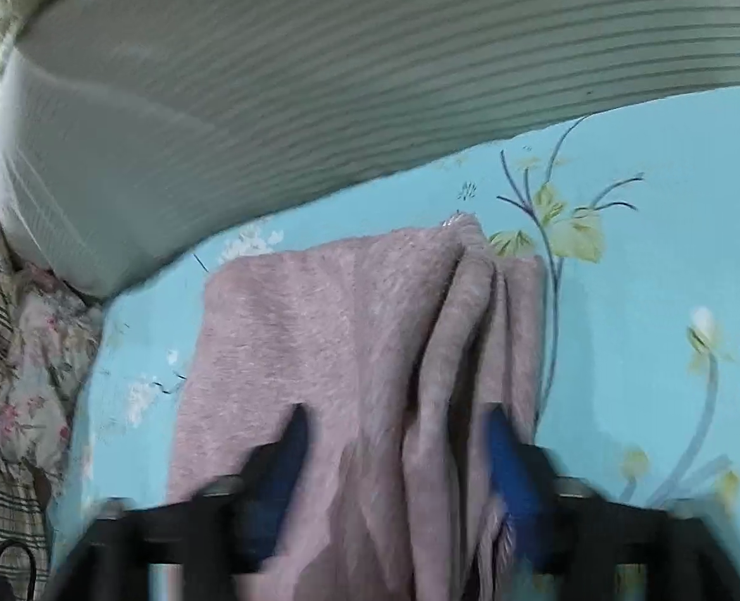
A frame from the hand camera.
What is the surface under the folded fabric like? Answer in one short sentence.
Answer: It is a light blue surface with a floral pattern.
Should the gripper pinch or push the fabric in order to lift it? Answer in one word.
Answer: Pinch
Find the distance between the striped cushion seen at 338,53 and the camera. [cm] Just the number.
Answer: 18.0
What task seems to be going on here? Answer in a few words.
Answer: Folding or picking up cloth
